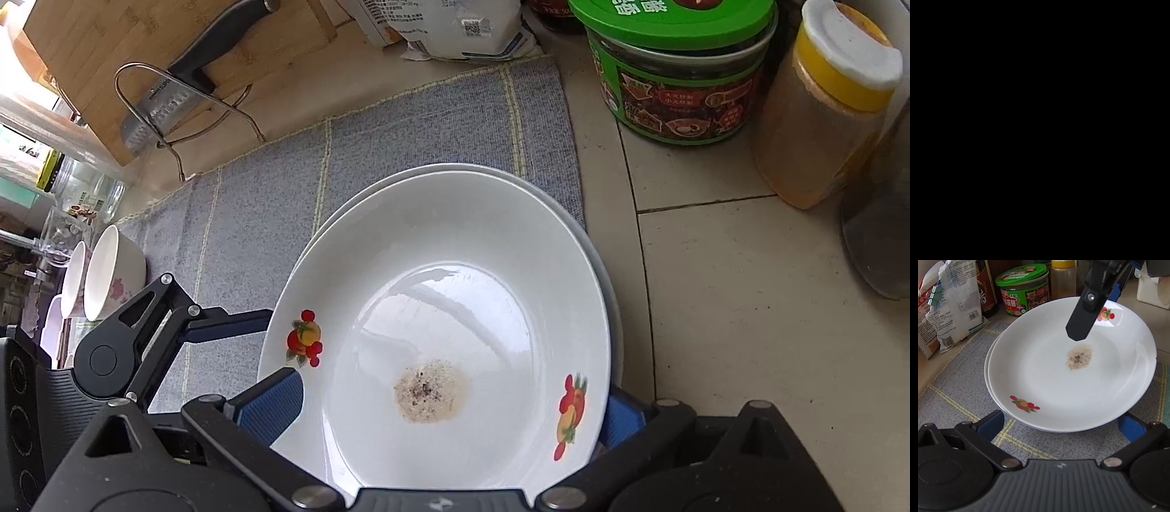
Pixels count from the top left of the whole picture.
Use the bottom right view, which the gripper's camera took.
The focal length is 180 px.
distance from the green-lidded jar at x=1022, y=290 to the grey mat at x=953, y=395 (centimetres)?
about 20.5 cm
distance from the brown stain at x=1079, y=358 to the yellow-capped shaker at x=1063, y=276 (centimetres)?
about 20.8 cm
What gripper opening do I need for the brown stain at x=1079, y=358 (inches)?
about 1.1 in
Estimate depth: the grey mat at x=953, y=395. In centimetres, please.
about 20.5 cm
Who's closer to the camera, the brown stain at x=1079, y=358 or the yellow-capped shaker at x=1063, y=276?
the brown stain
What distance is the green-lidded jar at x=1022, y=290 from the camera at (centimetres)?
about 27.7 cm
